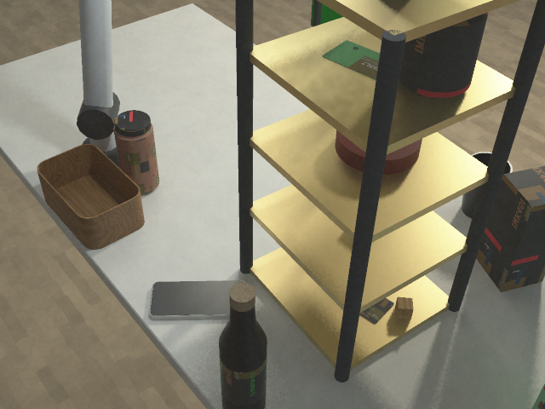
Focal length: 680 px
Need depth of the jar at x=137, y=148 from the camera.
1.172 metres
how far away is the bottle at x=243, y=353 from the camera in this shot
0.817 metres
I need the actual distance from the phone at x=191, y=299 to the jar at x=137, y=148, not the on-screen one.
0.289 metres
Depth reading at the bin at x=91, y=196?
1.238 metres
Please tell me the depth of the phone at x=191, y=299 as seen from the camera.
1.058 metres
How far is the spot at x=128, y=149 located from the bottle at x=243, y=353?
0.497 metres
